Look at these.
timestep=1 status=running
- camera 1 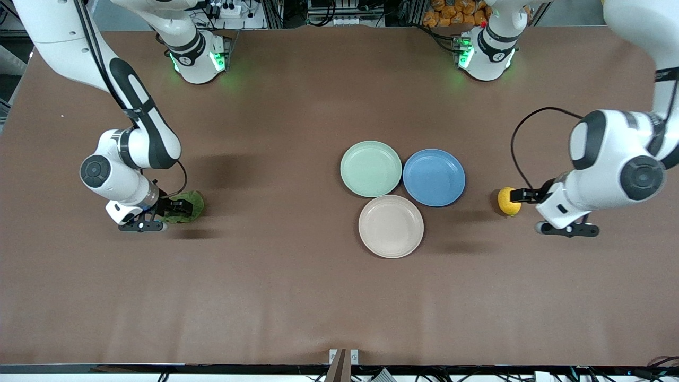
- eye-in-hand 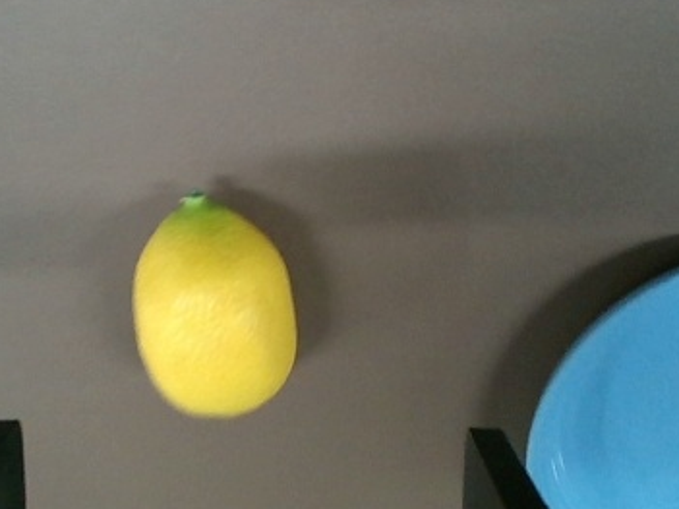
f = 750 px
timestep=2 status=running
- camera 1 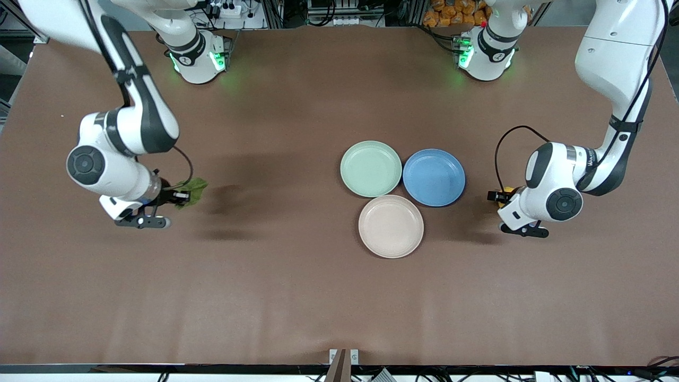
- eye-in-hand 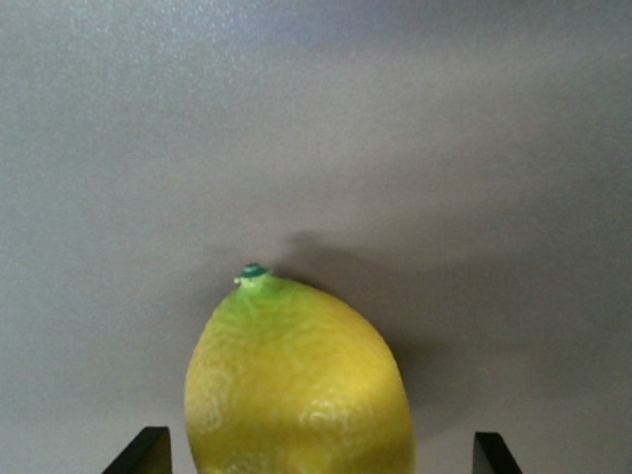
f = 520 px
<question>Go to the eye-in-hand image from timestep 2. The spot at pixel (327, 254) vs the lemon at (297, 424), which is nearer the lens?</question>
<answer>the lemon at (297, 424)</answer>
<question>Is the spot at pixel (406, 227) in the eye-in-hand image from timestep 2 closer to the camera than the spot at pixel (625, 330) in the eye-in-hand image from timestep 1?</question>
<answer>yes</answer>
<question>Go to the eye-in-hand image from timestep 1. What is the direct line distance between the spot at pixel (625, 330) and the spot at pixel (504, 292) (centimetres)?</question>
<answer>5.5cm</answer>
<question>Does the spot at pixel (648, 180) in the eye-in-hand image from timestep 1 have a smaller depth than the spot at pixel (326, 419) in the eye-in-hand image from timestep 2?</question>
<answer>no</answer>
